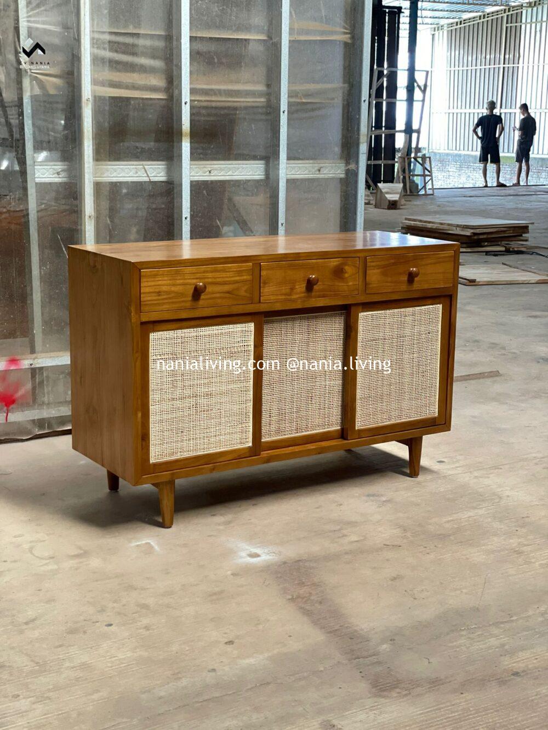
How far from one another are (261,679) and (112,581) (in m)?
0.64

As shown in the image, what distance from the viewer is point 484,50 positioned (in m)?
23.3

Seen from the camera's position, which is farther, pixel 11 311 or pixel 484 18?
pixel 484 18

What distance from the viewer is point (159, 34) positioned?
3723mm

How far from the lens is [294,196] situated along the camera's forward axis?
4125 millimetres

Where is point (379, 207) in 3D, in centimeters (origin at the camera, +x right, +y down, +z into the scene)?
(162, -242, 1348)

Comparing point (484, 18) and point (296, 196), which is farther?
point (484, 18)

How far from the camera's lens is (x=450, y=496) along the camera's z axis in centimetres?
322

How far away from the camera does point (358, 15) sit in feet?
13.1

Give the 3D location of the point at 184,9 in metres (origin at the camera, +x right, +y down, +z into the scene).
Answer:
(-0.37, -1.49, 3.66)

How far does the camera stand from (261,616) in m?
2.35

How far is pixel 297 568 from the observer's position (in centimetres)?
263

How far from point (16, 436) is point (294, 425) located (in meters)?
1.35

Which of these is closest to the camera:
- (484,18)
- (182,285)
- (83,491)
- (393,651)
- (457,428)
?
(393,651)

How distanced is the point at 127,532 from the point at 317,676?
3.23 feet

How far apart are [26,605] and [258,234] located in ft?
7.34

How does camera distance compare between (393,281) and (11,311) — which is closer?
(393,281)

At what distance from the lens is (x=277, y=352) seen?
2.99 m

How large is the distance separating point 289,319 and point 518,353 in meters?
2.76

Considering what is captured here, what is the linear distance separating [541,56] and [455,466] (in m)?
19.9

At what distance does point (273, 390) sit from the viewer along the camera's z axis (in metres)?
3.01

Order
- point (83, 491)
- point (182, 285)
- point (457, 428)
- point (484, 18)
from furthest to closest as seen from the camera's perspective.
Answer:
point (484, 18) → point (457, 428) → point (83, 491) → point (182, 285)

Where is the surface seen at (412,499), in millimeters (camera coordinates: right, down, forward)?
(507, 490, 3199)
